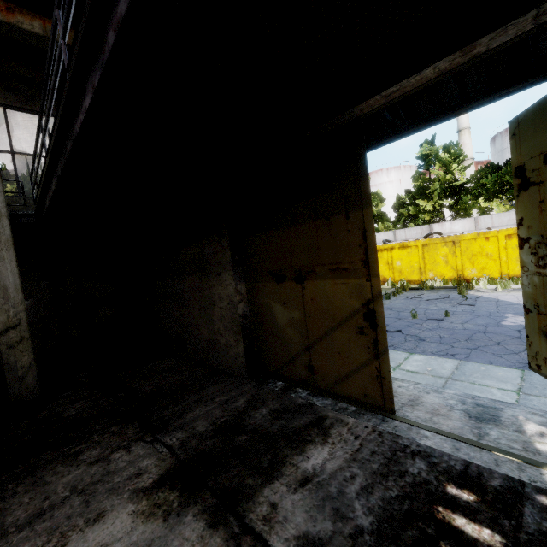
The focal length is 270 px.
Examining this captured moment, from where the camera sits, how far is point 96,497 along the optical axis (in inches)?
116

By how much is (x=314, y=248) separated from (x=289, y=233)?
0.56 metres

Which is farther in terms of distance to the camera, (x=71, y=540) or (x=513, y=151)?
(x=513, y=151)

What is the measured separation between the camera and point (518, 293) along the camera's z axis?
11023 millimetres

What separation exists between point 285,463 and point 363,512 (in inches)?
37.4

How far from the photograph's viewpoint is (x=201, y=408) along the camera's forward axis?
4527mm

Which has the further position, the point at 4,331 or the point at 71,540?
the point at 4,331

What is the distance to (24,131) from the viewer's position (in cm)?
6016

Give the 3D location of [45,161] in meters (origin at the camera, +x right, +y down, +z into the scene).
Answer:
(-3.39, -1.67, 4.07)

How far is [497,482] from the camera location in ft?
8.20

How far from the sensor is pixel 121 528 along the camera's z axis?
99.9 inches

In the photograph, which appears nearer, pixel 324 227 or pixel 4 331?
pixel 324 227

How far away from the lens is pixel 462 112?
3.96m

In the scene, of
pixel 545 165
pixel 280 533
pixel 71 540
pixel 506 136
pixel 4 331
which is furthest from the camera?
pixel 506 136

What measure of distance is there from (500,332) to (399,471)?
21.0ft

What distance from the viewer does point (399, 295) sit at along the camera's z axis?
548 inches

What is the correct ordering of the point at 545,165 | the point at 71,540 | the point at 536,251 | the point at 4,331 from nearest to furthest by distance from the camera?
the point at 71,540, the point at 545,165, the point at 536,251, the point at 4,331

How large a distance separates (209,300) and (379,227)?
88.5 ft

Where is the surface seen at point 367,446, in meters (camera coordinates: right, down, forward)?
(1.08, 2.00, 3.16)

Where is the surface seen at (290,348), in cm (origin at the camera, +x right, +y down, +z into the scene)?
(30, 133, 488)

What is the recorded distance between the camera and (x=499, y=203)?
21.1 m

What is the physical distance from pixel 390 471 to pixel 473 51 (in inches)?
159

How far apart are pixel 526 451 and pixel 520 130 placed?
13.6ft
